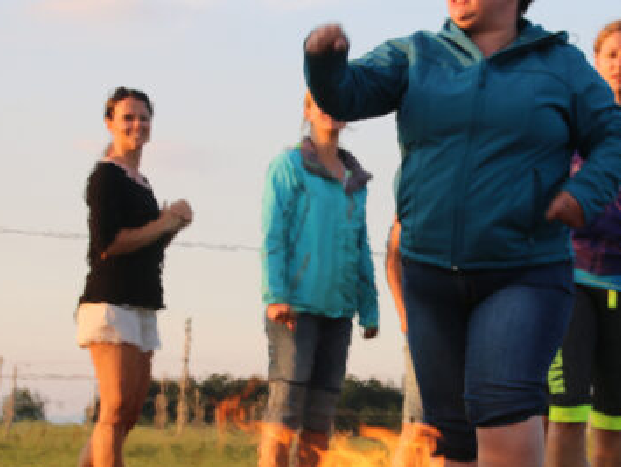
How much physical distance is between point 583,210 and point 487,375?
66cm

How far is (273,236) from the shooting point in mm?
7199

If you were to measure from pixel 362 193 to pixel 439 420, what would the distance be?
2893 mm

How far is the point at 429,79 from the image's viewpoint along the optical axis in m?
4.63

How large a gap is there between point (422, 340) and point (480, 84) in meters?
0.96

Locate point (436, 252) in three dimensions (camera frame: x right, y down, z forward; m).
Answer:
(0.44, 0.07, 4.57)

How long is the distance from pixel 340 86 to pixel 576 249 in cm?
266

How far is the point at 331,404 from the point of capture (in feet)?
24.3

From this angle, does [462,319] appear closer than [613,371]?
Yes

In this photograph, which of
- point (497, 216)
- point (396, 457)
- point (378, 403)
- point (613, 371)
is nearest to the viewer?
point (497, 216)

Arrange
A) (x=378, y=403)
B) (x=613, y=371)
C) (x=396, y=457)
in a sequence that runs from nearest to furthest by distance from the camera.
(x=396, y=457), (x=613, y=371), (x=378, y=403)

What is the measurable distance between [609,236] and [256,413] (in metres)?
2.50

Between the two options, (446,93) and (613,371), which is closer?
(446,93)

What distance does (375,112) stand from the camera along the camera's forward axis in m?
4.70

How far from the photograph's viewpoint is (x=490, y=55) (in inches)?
181

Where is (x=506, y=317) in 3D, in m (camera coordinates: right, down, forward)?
(0.68, 0.29, 4.47)

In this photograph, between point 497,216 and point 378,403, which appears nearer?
point 497,216

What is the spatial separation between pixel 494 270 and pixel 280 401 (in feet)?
9.28

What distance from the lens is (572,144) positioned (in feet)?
15.4

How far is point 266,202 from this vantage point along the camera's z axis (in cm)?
733

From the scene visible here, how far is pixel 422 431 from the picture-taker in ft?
16.1

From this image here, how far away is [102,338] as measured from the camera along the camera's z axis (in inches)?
288

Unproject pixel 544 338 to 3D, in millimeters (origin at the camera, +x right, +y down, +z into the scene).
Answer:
(824, 368, 4537)
